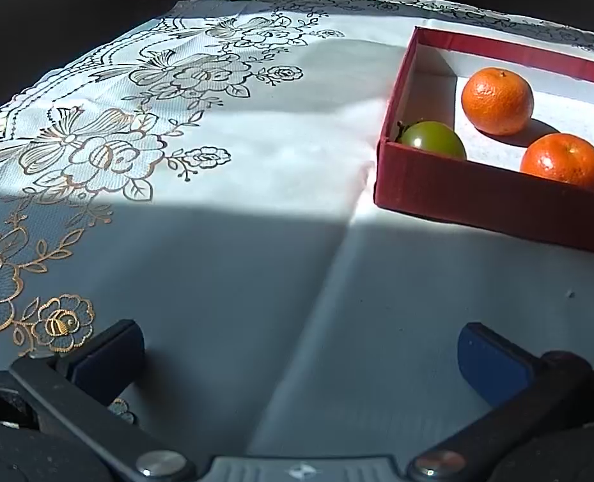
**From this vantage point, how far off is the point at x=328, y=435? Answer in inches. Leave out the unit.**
5.1

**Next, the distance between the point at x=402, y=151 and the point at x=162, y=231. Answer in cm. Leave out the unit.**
10.5

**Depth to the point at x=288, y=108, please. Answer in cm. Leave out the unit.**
28.3

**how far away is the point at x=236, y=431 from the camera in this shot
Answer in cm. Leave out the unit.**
13.0

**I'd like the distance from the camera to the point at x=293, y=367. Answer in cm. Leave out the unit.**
14.9

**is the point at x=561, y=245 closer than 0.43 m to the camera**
Yes

